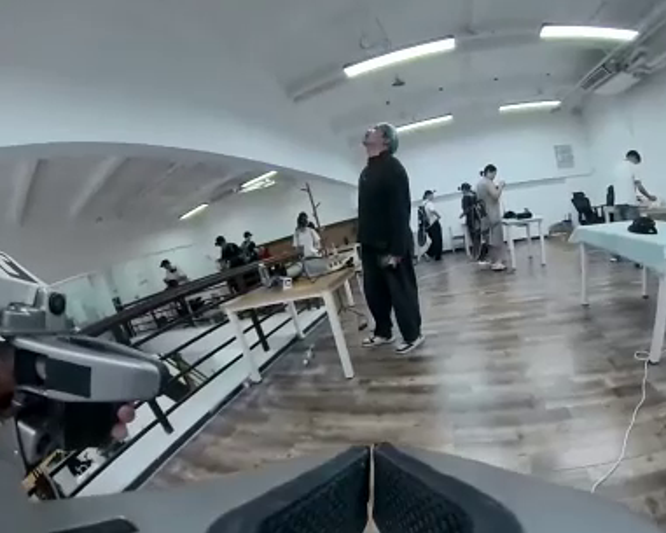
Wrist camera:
Measured from the camera, pixel x=483, y=399 is 1.22 m away.
Pixel x=523, y=456 and pixel x=231, y=453 are 1.62 m apart.
In the real scene, pixel x=565, y=163 and pixel x=509, y=332 are separated by 5.87 m, point to point.
